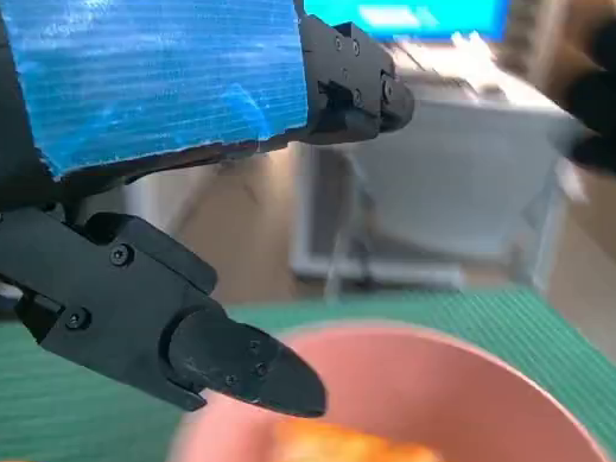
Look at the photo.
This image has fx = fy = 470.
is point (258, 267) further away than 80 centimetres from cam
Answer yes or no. yes
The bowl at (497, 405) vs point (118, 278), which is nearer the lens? point (118, 278)
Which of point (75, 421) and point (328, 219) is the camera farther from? point (328, 219)
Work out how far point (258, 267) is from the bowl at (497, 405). approx. 149.3 centimetres
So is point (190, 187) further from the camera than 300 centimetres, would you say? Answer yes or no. no
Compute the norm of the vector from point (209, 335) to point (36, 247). approx. 4.2 centimetres
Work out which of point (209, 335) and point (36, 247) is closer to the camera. point (36, 247)
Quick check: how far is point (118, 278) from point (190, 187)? approx. 219.1 centimetres
